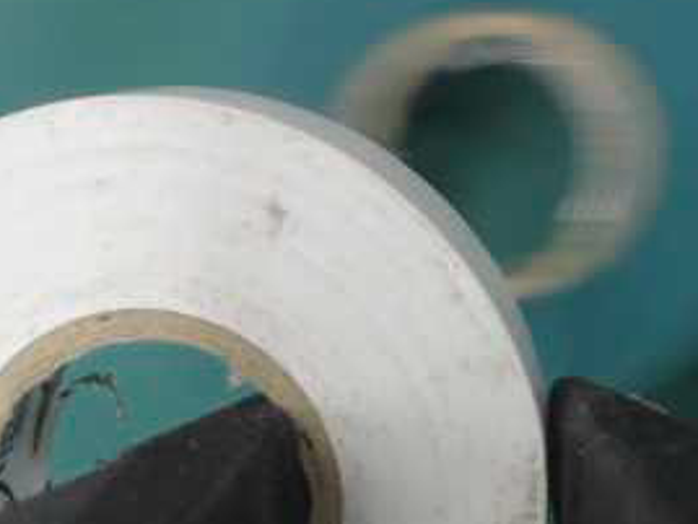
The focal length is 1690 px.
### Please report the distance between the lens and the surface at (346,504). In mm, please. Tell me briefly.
About 149 millimeters from the camera.

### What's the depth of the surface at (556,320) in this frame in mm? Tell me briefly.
Around 212 millimeters.

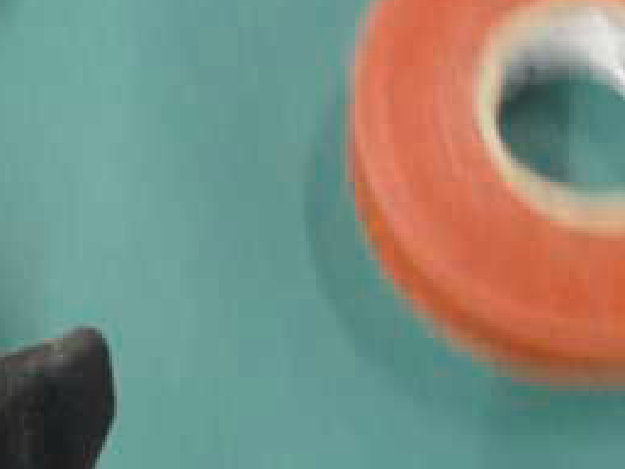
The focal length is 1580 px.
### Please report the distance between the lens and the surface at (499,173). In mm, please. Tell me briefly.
About 239 millimeters from the camera.

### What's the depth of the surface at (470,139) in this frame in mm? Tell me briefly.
Around 241 millimeters.

